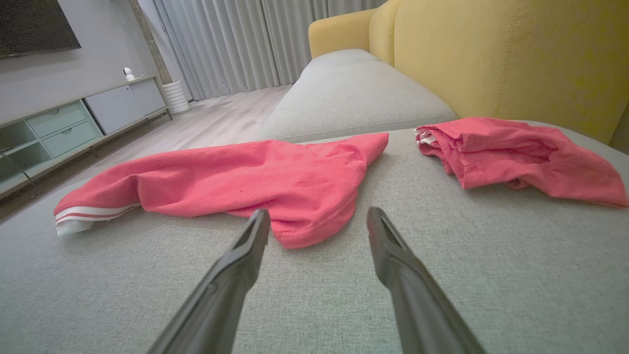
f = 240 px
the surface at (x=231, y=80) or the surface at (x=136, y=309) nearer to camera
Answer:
The surface at (x=136, y=309)
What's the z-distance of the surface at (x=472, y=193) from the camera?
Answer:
About 0.246 metres
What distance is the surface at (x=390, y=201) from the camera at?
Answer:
About 0.256 metres
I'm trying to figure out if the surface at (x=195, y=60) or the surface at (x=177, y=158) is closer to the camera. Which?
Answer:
The surface at (x=177, y=158)
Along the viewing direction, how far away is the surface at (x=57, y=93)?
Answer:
About 1.928 metres
